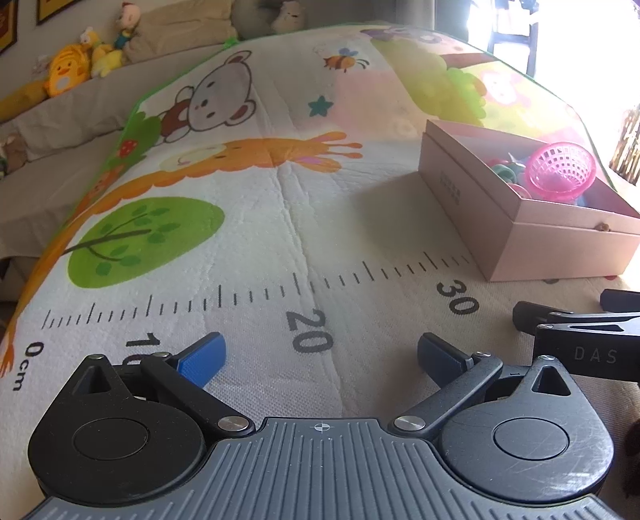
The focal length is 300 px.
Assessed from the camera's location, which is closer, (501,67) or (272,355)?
(272,355)

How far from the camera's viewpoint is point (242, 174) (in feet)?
1.06

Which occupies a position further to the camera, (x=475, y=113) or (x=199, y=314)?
(x=475, y=113)

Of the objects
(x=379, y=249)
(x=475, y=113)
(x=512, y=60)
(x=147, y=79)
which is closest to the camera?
(x=379, y=249)

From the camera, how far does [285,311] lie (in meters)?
0.18

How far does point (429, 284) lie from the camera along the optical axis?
193mm

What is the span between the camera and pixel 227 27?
2.771ft

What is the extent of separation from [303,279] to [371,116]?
0.38 m

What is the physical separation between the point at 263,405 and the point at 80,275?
0.20m

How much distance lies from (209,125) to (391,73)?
373 mm

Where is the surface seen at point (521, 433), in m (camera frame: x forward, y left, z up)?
(0.048, -0.045, -0.038)

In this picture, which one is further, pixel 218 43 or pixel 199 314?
pixel 218 43

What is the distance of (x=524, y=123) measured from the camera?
0.39 metres

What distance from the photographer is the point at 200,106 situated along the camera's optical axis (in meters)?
0.56

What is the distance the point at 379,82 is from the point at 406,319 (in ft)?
1.48

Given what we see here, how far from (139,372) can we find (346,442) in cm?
7.3

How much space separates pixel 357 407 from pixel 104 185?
65.7cm

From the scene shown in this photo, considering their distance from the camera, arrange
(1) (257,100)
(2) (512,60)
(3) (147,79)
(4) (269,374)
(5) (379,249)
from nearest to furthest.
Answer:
(4) (269,374) → (5) (379,249) → (1) (257,100) → (3) (147,79) → (2) (512,60)

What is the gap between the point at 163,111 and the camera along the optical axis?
0.58 metres

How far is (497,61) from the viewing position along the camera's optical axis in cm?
42.4

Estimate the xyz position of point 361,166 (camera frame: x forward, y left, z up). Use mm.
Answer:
(341, -47, 117)

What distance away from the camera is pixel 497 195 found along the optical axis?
0.18 m

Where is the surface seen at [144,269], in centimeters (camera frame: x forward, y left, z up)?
(20.1, 13.6, -0.4)
